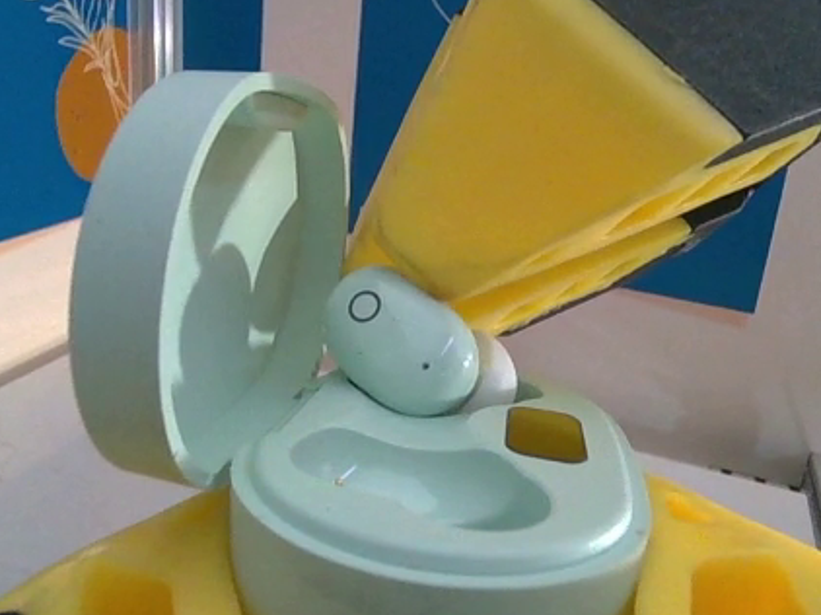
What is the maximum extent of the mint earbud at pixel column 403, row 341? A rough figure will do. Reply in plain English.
In the real world, the longest dimension of the mint earbud at pixel column 403, row 341 is about 1 inch.
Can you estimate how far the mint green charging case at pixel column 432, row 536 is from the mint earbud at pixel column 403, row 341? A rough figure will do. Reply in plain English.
Straight-line distance, the mint earbud at pixel column 403, row 341 to the mint green charging case at pixel column 432, row 536: 1 inch.
